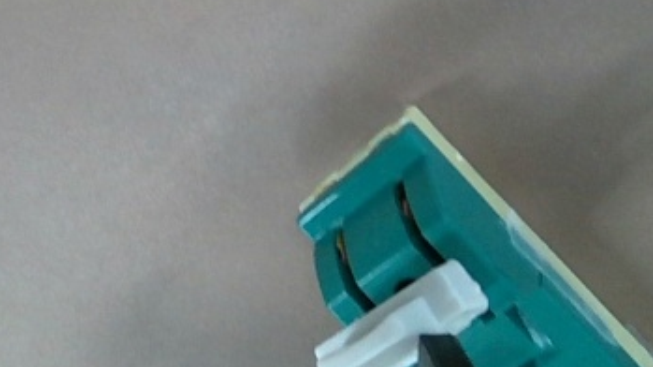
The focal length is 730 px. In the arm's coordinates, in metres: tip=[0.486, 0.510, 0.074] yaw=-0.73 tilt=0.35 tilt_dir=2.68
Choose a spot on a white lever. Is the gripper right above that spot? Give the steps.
White lever: at (375, 347)
Spot straight below the gripper: (296, 222)
Gap right in the picture: about 0.035 m
Gap up in the picture: about -0.005 m
Picture right, in the arm's axes = (cos(yaw), sin(yaw)) = (cos(-0.73), sin(-0.73)) = (0.745, -0.667)
Picture up, in the arm's axes = (-sin(yaw), cos(yaw)) = (0.667, 0.745)
Move = gap right * picture right + gap up * picture up = 0.035 * (0.745, -0.667) + (-0.005) * (0.667, 0.745) = (0.023, -0.027) m
Target = tip + move = (0.486, 0.510) + (0.023, -0.027) = (0.509, 0.483) m
Length of the move = sqrt(0.023^2 + (-0.027)^2) = 0.035 m
Lined up (within 0.02 m)? 0.035 >= 0.02, so no
